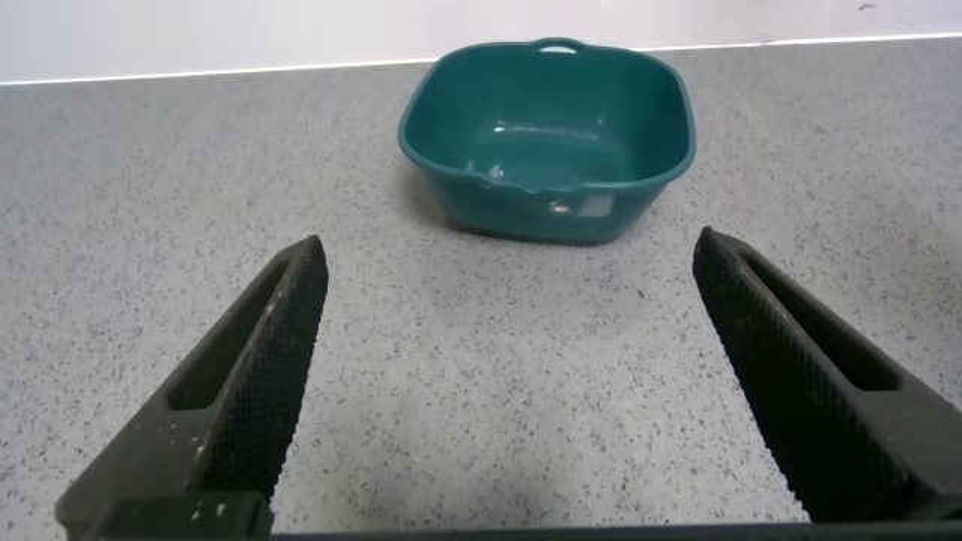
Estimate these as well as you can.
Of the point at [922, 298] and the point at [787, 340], the point at [922, 298] is lower.
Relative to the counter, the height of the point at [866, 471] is 19.4 centimeters.
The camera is 26.4 centimeters above the counter.
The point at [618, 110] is 3.4 centimeters above the counter.
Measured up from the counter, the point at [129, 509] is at 20.3 centimeters.
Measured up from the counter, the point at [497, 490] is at 0.0 centimeters.
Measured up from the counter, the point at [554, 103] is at 3.5 centimeters.
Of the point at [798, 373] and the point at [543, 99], the point at [543, 99] is lower.
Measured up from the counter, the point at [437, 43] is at 2.2 centimeters.
